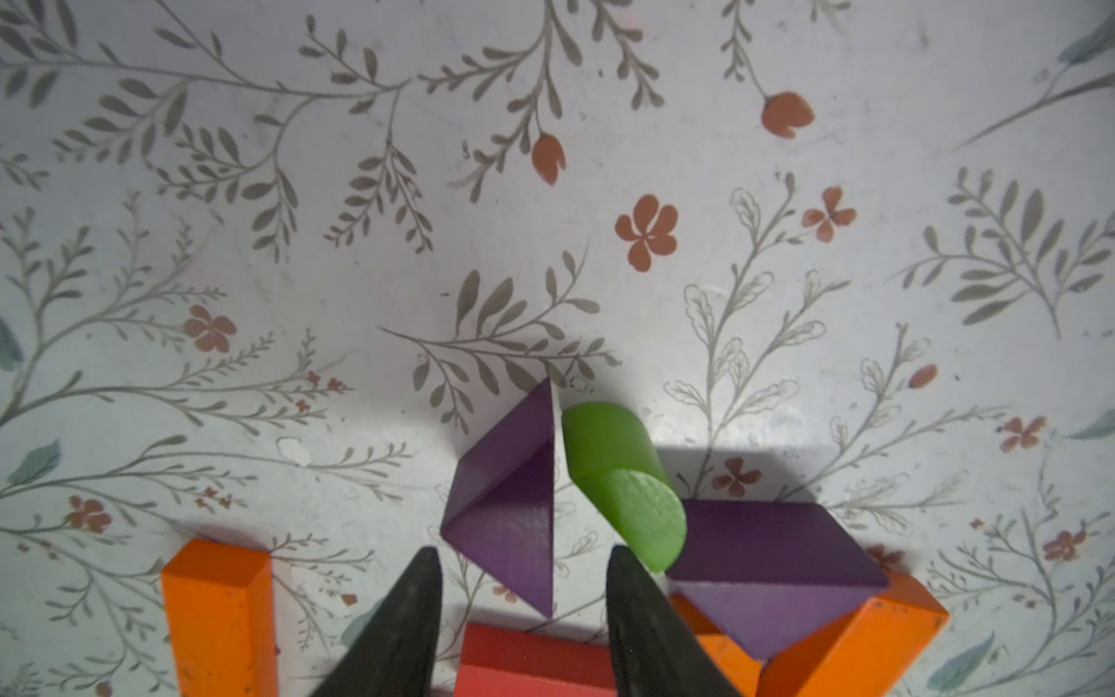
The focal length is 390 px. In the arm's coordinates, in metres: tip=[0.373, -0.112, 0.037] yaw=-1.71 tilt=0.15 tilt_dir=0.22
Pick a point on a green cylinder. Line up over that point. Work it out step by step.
Green cylinder: at (622, 477)
Spot straight below the gripper: (532, 548)
Offset right in the image ~ 0.022 m
Offset up in the image ~ 0.019 m
Image right, in the arm's axes = (cos(yaw), sin(yaw)) = (cos(-1.71), sin(-1.71)) = (-0.139, -0.990)
Image up, in the arm's axes = (-sin(yaw), cos(yaw)) = (0.990, -0.139)
Move = offset right * image right + offset up * image up = 0.022 * (-0.139, -0.990) + 0.019 * (0.990, -0.139) = (0.016, -0.024) m
Goal = tip + move = (0.373, -0.112) + (0.016, -0.024) = (0.389, -0.136) m
Distance to move = sqrt(0.016**2 + (-0.024)**2) = 0.029 m
Already lined up (within 0.02 m)? 0.029 >= 0.02, so no
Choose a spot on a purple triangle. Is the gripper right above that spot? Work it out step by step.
Purple triangle: at (512, 512)
Spot straight below the gripper: (532, 548)
Offset right in the image ~ -0.005 m
Offset up in the image ~ 0.009 m
Image right, in the arm's axes = (cos(yaw), sin(yaw)) = (cos(-1.71), sin(-1.71)) = (-0.139, -0.990)
Image up, in the arm's axes = (-sin(yaw), cos(yaw)) = (0.990, -0.139)
Move = offset right * image right + offset up * image up = -0.005 * (-0.139, -0.990) + 0.009 * (0.990, -0.139) = (0.010, 0.004) m
Goal = tip + move = (0.373, -0.112) + (0.010, 0.004) = (0.383, -0.108) m
Distance to move = sqrt(0.010**2 + 0.004**2) = 0.011 m
Lined up (within 0.02 m)? 0.011 < 0.02, so yes
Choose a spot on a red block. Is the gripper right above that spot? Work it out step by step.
Red block: at (529, 657)
Spot straight below the gripper: (532, 548)
Offset right in the image ~ -0.002 m
Offset up in the image ~ -0.068 m
Image right, in the arm's axes = (cos(yaw), sin(yaw)) = (cos(-1.71), sin(-1.71)) = (-0.139, -0.990)
Image up, in the arm's axes = (-sin(yaw), cos(yaw)) = (0.990, -0.139)
Move = offset right * image right + offset up * image up = -0.002 * (-0.139, -0.990) + (-0.068) * (0.990, -0.139) = (-0.067, 0.011) m
Goal = tip + move = (0.373, -0.112) + (-0.067, 0.011) = (0.306, -0.101) m
Distance to move = sqrt((-0.067)**2 + 0.011**2) = 0.068 m
Lined up (within 0.02 m)? 0.068 >= 0.02, so no
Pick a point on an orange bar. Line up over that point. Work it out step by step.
Orange bar: at (216, 617)
Spot straight below the gripper: (532, 548)
Offset right in the image ~ -0.107 m
Offset up in the image ~ -0.045 m
Image right, in the arm's axes = (cos(yaw), sin(yaw)) = (cos(-1.71), sin(-1.71)) = (-0.139, -0.990)
Image up, in the arm's axes = (-sin(yaw), cos(yaw)) = (0.990, -0.139)
Move = offset right * image right + offset up * image up = -0.107 * (-0.139, -0.990) + (-0.045) * (0.990, -0.139) = (-0.030, 0.112) m
Goal = tip + move = (0.373, -0.112) + (-0.030, 0.112) = (0.343, 0.000) m
Distance to move = sqrt((-0.030)**2 + 0.112**2) = 0.116 m
Already lined up (within 0.02 m)? 0.116 >= 0.02, so no
